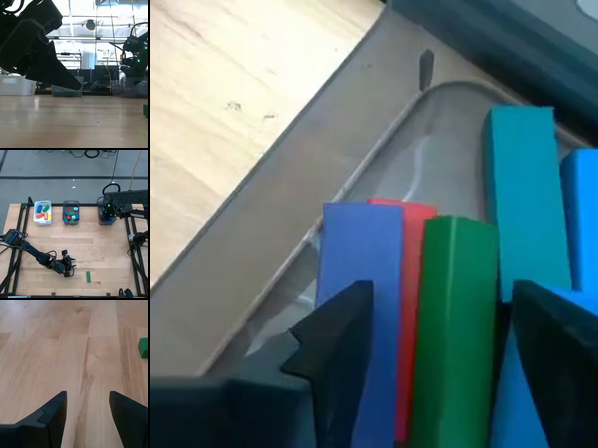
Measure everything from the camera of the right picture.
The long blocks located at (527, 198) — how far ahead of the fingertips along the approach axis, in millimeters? 36
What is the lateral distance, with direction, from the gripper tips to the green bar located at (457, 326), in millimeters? right by 4
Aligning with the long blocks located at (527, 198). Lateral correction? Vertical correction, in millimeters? right by 31, up by 16
